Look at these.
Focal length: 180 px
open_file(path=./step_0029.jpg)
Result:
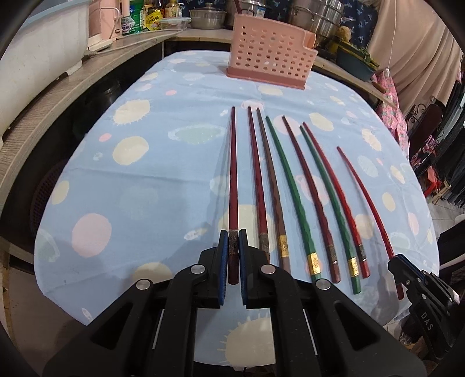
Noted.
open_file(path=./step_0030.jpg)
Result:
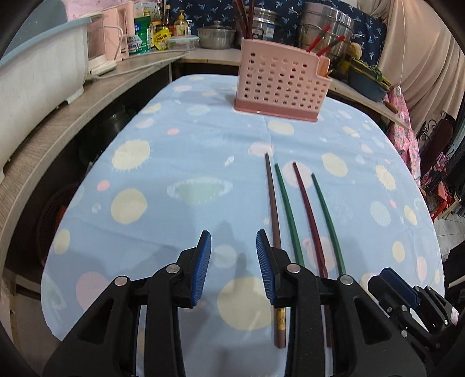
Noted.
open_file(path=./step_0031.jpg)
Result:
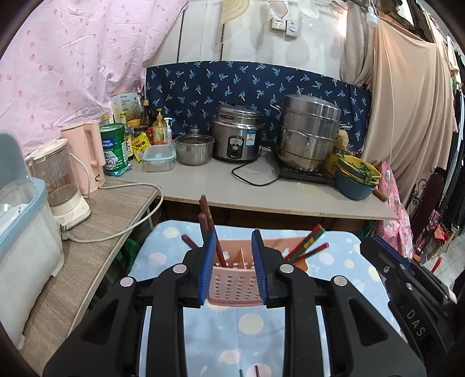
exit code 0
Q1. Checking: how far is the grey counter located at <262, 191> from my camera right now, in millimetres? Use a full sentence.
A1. The grey counter located at <262, 191> is at a depth of 663 mm.

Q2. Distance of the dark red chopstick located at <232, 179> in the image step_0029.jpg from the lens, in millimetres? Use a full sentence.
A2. The distance from the camera to the dark red chopstick located at <232, 179> in the image step_0029.jpg is 182 mm.

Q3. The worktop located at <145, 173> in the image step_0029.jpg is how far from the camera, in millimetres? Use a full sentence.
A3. The distance between the lens and the worktop located at <145, 173> in the image step_0029.jpg is 172 mm.

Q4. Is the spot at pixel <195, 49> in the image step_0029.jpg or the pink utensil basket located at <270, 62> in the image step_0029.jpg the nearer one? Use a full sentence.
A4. Weighing the spot at pixel <195, 49> in the image step_0029.jpg against the pink utensil basket located at <270, 62> in the image step_0029.jpg for camera distance, the nearer is the pink utensil basket located at <270, 62> in the image step_0029.jpg.

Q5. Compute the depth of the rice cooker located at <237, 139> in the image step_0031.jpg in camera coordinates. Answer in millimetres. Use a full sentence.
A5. The rice cooker located at <237, 139> in the image step_0031.jpg sits 781 mm from the camera.

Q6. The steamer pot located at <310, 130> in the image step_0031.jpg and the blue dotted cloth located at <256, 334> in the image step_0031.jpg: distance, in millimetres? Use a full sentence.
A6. Taking depth into account, the steamer pot located at <310, 130> in the image step_0031.jpg and the blue dotted cloth located at <256, 334> in the image step_0031.jpg are 703 mm apart.

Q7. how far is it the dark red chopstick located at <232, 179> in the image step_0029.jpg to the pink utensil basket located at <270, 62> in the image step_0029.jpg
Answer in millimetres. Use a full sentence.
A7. The Euclidean distance from the dark red chopstick located at <232, 179> in the image step_0029.jpg to the pink utensil basket located at <270, 62> in the image step_0029.jpg measures 288 mm.

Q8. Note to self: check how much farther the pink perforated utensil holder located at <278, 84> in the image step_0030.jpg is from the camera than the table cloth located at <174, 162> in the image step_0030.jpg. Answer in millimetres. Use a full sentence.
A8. Along the viewing axis, the pink perforated utensil holder located at <278, 84> in the image step_0030.jpg lies beyond the table cloth located at <174, 162> in the image step_0030.jpg by 55 mm.

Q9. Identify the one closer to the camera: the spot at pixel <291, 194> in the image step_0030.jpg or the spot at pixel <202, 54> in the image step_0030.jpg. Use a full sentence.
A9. Checking the spot at pixel <291, 194> in the image step_0030.jpg against the spot at pixel <202, 54> in the image step_0030.jpg, the one with less depth is the spot at pixel <291, 194> in the image step_0030.jpg.

